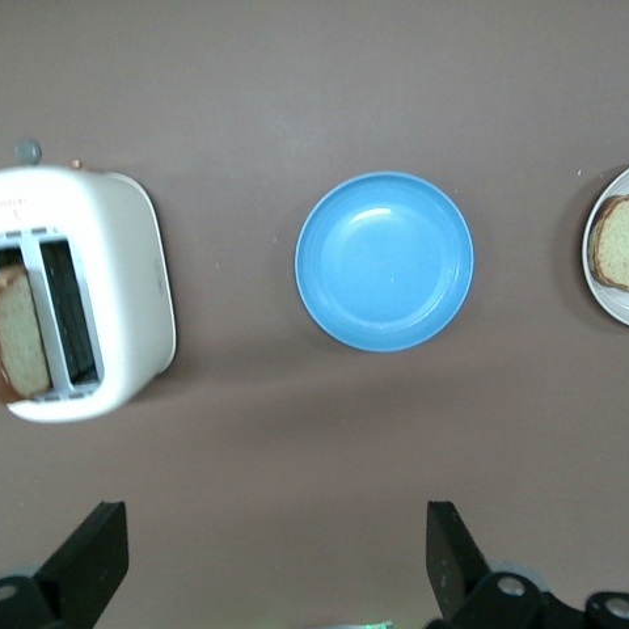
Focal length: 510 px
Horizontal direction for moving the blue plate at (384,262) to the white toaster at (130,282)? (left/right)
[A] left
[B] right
[A]
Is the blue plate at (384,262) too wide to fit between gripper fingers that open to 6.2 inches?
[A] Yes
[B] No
[A]
